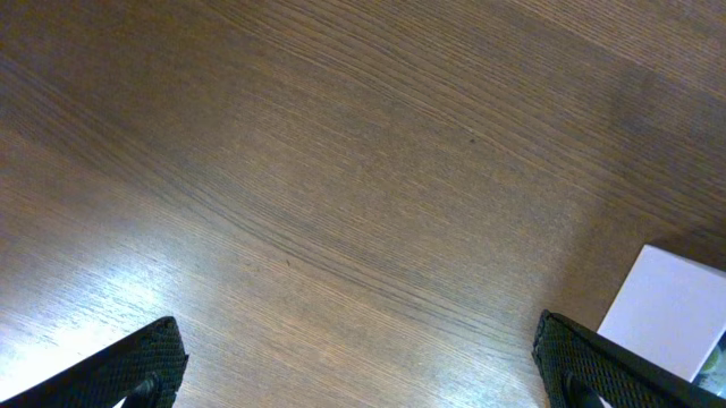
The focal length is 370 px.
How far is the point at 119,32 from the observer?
1.044 ft

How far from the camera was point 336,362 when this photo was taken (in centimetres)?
35.7

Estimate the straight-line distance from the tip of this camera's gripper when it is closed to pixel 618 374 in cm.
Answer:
5.5

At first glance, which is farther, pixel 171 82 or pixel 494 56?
pixel 171 82

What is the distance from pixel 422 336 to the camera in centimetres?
34.3

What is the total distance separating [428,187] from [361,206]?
61mm

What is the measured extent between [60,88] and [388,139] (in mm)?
302

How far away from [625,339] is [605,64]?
22.0 centimetres

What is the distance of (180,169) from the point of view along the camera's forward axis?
33.5 centimetres

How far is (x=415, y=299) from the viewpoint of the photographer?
0.338 meters

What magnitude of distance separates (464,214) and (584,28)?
0.569ft

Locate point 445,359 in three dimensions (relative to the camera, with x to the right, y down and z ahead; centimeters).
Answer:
(7.6, 14.6, 34.6)

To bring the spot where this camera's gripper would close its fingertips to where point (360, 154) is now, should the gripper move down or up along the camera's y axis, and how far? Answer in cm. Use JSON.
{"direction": "up", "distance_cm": 7.7}

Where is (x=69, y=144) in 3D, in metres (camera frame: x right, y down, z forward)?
(-0.276, -0.057, 0.340)

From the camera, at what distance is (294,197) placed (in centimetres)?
33.1

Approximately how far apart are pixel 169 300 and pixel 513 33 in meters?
0.393

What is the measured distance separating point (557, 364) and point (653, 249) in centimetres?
28.8

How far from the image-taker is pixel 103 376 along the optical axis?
67 mm

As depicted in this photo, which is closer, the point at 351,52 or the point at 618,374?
the point at 618,374

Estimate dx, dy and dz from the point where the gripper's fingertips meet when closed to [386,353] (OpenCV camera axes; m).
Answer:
(0.021, 0.107, 0.255)

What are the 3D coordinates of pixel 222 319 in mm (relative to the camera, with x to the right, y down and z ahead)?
(-139, 112, 359)

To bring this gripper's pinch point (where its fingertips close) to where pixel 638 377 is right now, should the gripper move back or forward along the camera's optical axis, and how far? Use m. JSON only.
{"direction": "back", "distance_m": 0.033}

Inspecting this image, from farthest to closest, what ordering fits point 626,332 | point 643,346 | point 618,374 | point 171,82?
point 171,82 → point 626,332 → point 643,346 → point 618,374

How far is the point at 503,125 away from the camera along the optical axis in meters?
0.304

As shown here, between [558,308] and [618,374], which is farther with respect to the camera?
[558,308]

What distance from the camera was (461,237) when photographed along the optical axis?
0.324 metres

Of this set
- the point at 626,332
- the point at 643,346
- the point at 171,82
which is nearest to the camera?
the point at 643,346
